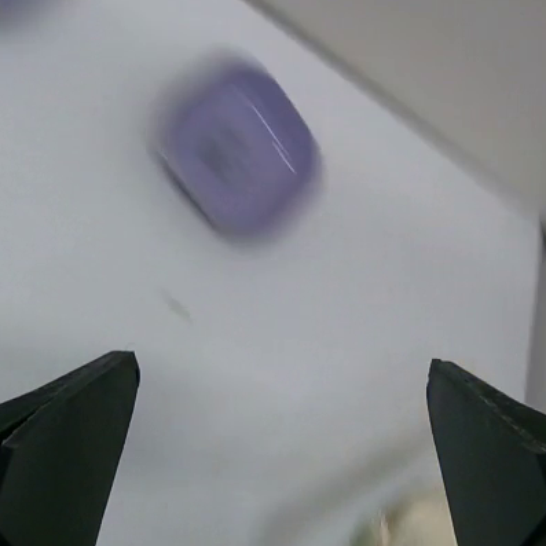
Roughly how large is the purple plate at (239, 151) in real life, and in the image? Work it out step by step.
Physical span ≈ 13.8 cm
Edges: (194, 92), (289, 210)
Span in the image = √((289 - 194)² + (210 - 92)²) = 151 px
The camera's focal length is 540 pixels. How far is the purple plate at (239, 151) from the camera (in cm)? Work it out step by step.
Depth = focal length × physical span / span in the image = 540 × 13.8 / 151 = 49.4 cm
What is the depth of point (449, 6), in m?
0.46
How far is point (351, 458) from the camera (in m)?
0.57
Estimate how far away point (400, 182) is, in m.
0.65
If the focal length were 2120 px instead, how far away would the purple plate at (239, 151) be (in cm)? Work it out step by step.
Depth = focal length × physical span / span in the image = 2120 × 13.8 / 151 = 193.7 cm
